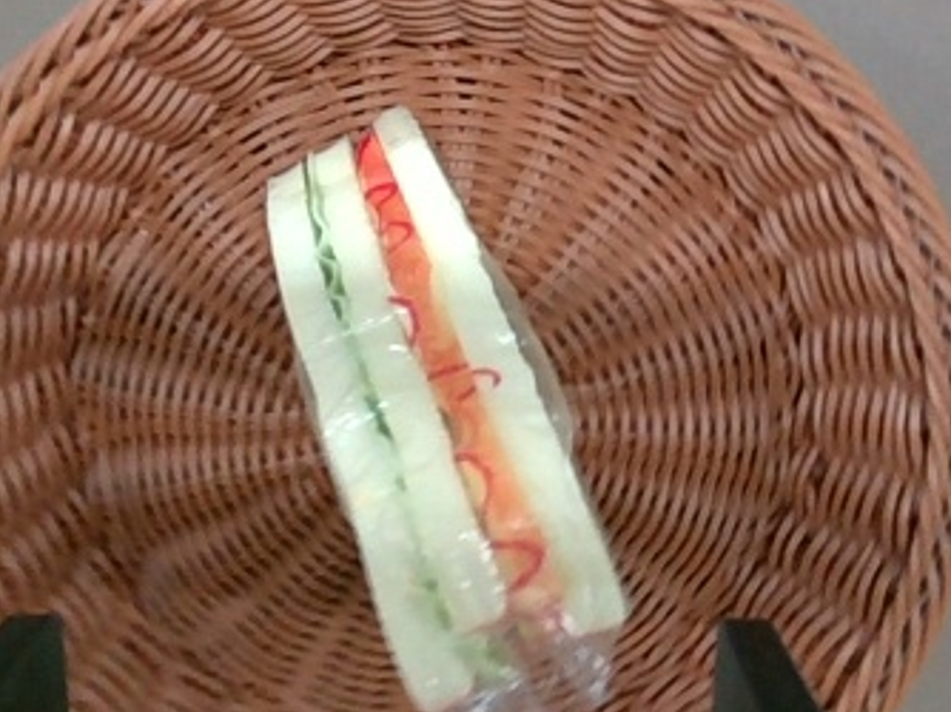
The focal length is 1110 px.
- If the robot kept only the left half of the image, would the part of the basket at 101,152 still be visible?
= yes
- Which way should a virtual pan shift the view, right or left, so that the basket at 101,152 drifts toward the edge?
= right
